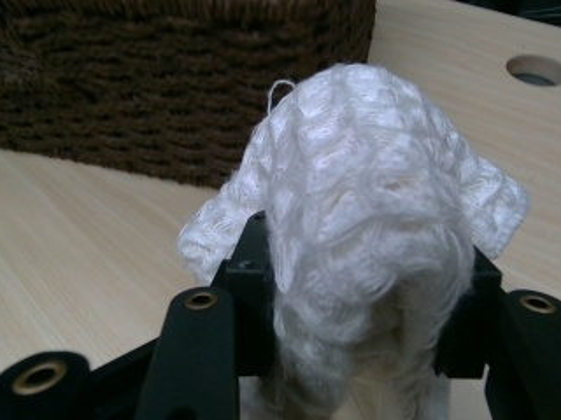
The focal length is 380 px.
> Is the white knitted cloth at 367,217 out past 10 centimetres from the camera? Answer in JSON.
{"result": false}
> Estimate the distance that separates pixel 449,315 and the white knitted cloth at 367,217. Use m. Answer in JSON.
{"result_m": 0.027}
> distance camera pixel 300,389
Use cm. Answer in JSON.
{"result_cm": 7.4}
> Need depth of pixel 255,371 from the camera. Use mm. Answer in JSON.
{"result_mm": 79}
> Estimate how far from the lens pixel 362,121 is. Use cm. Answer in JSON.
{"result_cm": 7.7}
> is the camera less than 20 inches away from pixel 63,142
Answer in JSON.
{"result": true}
